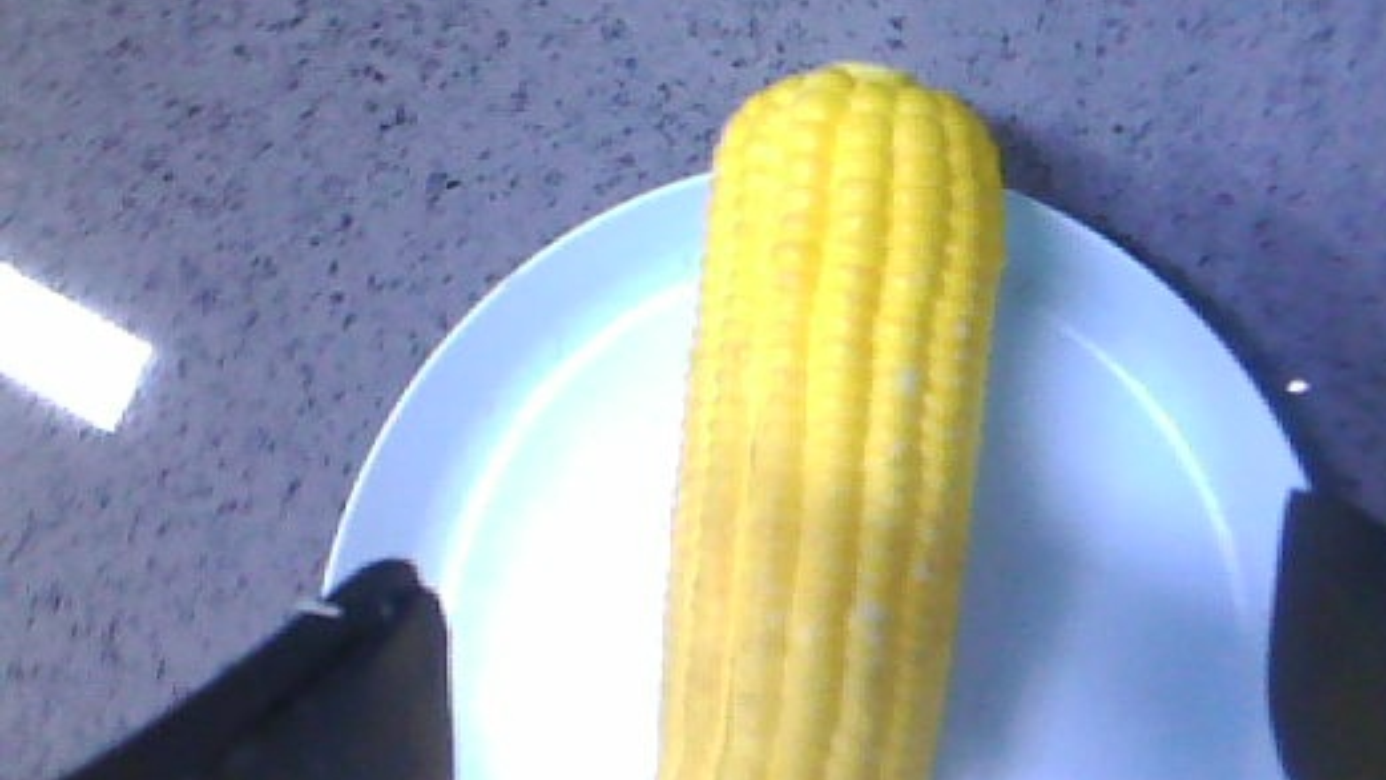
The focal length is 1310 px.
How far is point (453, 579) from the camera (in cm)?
25.9
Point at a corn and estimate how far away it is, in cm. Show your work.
Position in the image: (855, 256)
Edge pixels: (676, 499), (966, 533)
Apparent span = √((966 - 676)² + (533 - 499)²) = 292 px
Physical span ≈ 4.7 cm
Distance from the camera = focal length × physical span / apparent span = 1310 × 4.7 / 292 = 21.1 cm
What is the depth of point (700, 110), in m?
0.277
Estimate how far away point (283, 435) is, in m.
0.281
